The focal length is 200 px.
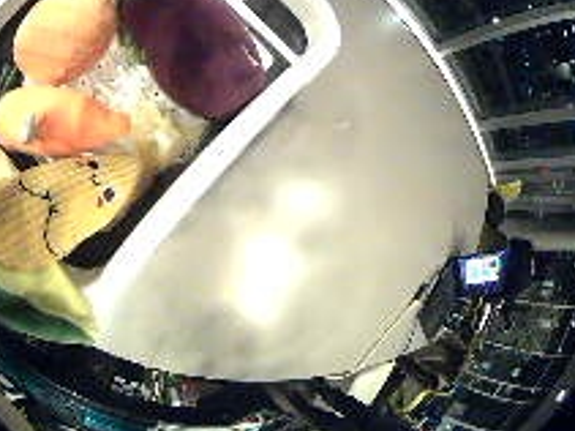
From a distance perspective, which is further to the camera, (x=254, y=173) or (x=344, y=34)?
(x=344, y=34)

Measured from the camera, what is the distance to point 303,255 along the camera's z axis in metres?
0.336

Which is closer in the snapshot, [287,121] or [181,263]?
[181,263]

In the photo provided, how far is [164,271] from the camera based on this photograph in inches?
9.47

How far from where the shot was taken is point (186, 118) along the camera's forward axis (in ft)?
0.580

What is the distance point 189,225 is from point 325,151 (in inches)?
9.32

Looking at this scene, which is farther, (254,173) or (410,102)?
(410,102)

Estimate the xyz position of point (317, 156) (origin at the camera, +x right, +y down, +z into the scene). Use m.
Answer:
(0.050, -0.093, 0.318)

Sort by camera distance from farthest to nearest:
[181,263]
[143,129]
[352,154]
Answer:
1. [352,154]
2. [181,263]
3. [143,129]

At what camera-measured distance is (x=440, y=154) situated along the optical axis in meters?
0.527

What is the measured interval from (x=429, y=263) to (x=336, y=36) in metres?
0.671

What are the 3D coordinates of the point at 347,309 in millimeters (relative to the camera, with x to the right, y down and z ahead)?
(124, 200, 414)

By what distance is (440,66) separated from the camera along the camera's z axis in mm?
1234

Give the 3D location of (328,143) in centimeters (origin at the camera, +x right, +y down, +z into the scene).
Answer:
(7.0, -11.8, 32.3)

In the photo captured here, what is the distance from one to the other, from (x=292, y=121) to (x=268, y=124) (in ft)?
0.137

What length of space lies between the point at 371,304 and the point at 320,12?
544 millimetres

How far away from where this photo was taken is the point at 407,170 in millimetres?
444

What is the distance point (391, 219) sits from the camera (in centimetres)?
43.6

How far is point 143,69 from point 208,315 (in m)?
0.318

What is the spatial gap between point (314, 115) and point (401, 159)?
25.9 cm

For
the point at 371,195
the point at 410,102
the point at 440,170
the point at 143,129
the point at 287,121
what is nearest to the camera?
the point at 143,129

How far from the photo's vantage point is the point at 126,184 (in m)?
0.132

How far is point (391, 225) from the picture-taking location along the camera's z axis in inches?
17.30
